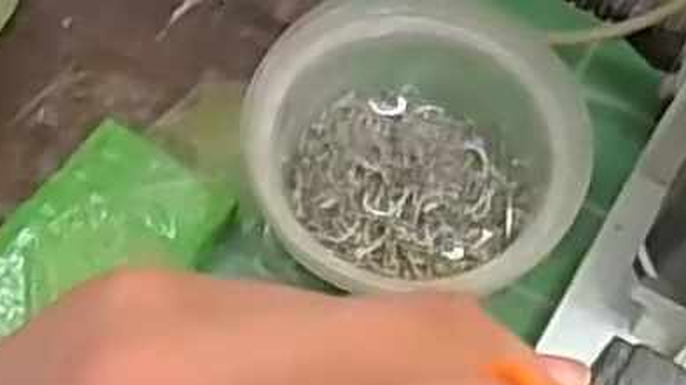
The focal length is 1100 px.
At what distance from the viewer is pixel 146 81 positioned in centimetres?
39.1

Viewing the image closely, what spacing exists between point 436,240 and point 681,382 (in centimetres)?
12.7

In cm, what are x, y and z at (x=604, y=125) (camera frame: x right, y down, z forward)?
(8.9, -2.3, 38.5)

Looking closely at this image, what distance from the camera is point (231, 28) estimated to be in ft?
1.323

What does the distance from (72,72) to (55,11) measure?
0.089 feet

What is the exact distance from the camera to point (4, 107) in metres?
0.378

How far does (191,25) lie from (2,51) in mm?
70

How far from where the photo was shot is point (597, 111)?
15.26 inches

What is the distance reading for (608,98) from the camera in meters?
0.390

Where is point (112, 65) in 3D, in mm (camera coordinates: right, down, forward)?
(-84, -46, 394)

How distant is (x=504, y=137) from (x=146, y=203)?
0.385ft

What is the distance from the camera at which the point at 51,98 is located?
0.383m

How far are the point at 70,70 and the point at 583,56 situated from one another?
184 mm

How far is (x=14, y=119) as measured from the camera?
377 mm

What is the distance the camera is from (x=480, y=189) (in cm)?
34.4

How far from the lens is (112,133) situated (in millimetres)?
368

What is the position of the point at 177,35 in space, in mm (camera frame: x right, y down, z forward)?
(-61, -58, 399)
